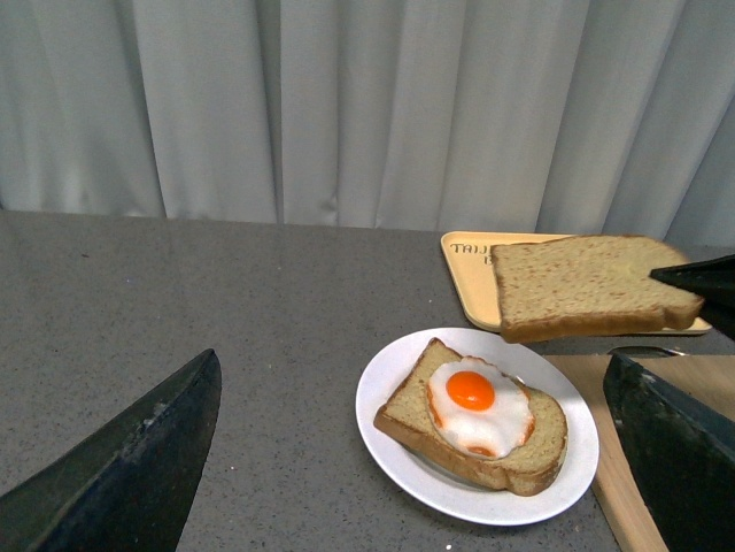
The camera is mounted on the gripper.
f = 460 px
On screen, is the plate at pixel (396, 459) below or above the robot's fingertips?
below
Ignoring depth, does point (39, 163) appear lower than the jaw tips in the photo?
no
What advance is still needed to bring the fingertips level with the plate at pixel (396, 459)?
about 15.7 cm
